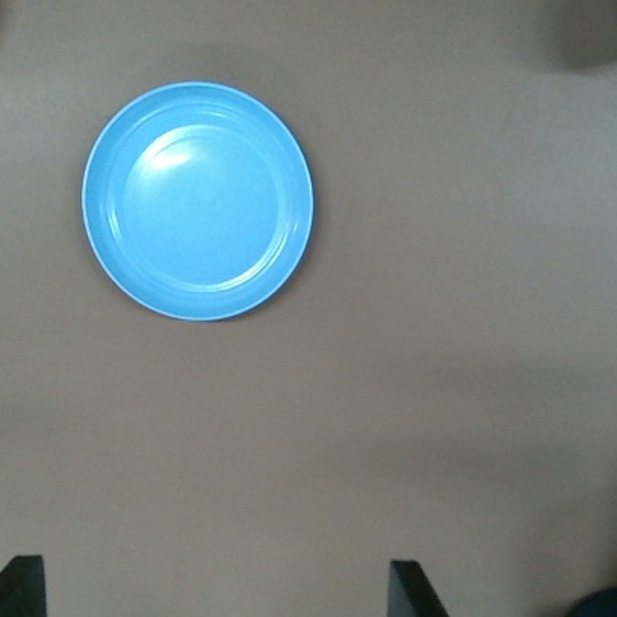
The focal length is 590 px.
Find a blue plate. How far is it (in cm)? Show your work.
Pixel: (198, 198)
Endpoints: (197, 83), (197, 319)
Size in pixels = 319 - 83 = 236 px
True size ≈ 20.0 cm
Distance = focal length × true size / size in pixels = 590 × 20.0 / 236 = 50.0 cm
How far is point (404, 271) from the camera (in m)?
0.53
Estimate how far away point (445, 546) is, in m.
0.60
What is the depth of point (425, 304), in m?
0.54
